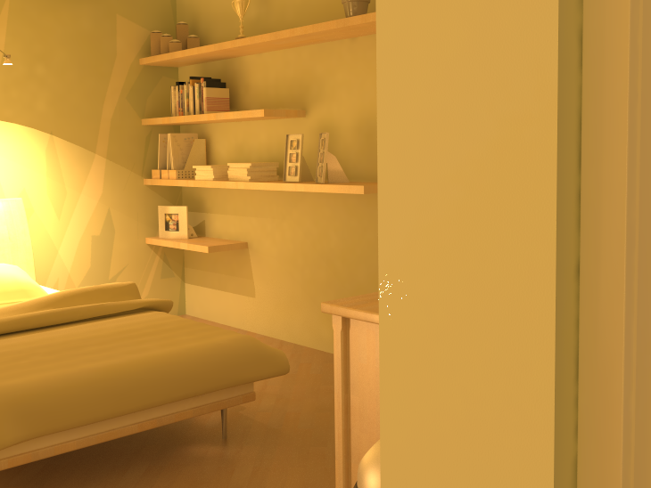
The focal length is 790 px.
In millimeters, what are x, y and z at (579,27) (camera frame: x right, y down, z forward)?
(355, -304, 1110)

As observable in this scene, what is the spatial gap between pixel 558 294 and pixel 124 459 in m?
2.27

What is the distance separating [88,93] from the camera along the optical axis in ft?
16.3

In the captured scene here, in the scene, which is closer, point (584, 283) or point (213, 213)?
point (584, 283)

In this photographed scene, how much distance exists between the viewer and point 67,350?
2.92m

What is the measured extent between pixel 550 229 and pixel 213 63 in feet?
14.0

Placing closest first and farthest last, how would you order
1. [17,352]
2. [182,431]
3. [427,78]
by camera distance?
[427,78], [17,352], [182,431]

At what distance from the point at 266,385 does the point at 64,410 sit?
1487 millimetres

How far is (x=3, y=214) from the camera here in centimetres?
457

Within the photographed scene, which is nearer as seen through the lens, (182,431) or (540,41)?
(540,41)

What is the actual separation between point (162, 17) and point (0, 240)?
1.87 meters

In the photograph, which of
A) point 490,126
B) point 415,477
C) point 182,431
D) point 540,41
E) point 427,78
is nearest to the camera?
point 540,41

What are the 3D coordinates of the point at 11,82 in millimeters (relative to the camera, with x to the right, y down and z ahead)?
(-1875, -965, 4633)

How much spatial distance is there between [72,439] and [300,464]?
0.82m

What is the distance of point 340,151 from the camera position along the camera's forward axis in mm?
4290

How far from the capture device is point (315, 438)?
125 inches

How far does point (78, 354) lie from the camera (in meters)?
2.85

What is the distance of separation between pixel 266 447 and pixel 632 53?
237cm

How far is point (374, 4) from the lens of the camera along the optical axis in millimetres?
4008

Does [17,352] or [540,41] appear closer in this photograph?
[540,41]

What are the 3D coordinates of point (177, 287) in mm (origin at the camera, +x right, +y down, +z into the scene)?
(-1043, 303, 5535)

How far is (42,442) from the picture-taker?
2542mm

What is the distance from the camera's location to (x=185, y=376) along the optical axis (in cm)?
284
